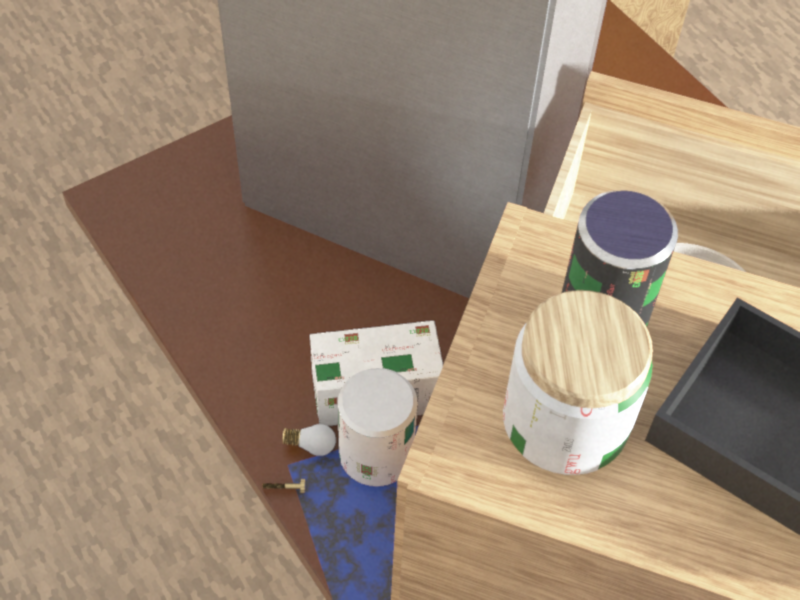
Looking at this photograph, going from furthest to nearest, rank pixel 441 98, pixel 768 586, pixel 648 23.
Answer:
pixel 648 23 → pixel 441 98 → pixel 768 586

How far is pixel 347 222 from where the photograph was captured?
1.334 metres

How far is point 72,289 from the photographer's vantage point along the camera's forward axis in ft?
8.046

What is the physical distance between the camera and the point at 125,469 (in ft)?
7.320

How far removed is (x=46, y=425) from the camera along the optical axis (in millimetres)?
2278

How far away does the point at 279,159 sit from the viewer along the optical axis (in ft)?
4.272

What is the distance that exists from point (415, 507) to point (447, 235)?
0.470 meters

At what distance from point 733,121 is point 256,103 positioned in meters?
0.475

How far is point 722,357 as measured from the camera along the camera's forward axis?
894mm

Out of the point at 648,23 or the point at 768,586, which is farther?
the point at 648,23

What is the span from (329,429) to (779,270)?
458mm

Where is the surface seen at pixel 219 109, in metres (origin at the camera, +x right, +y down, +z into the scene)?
(-0.404, -0.426, 2.738)

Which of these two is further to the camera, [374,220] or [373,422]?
[374,220]

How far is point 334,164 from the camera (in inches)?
49.77

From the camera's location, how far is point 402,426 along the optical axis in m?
1.124

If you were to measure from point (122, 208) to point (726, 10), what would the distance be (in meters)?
2.012

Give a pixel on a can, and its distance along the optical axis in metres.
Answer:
(622, 249), 0.798 metres

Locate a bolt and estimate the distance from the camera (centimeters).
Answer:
[286, 486], 119.4 centimeters

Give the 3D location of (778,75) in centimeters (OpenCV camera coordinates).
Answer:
(88.0, -52.2, 284.5)
